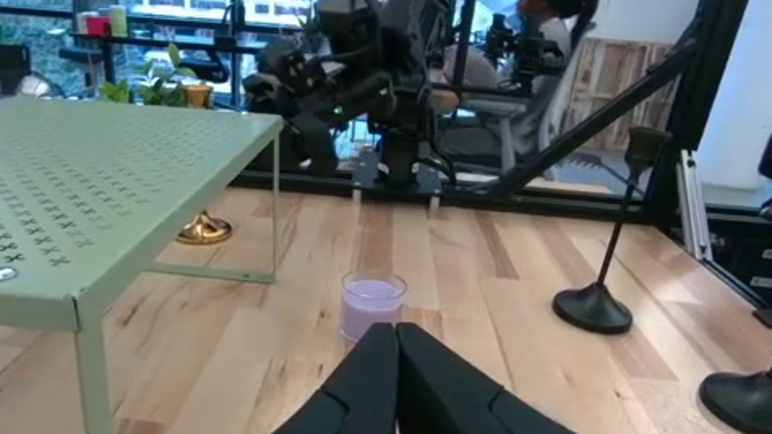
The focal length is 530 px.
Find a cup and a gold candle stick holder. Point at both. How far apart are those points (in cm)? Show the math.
Cup: pixel (372, 289), depth ≈ 43.5 cm
Gold candle stick holder: pixel (206, 230), depth ≈ 62.9 cm
Difference in the image plane ≈ 19.8 cm
Depth difference = 62.9 - 43.5 = 19.4 cm
Distance = √(difference in the image plane² + depth difference²) = √(19.8² + 19.4²) = 27.7 cm
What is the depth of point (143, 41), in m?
4.078
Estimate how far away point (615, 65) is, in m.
3.855
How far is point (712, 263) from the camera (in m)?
0.639
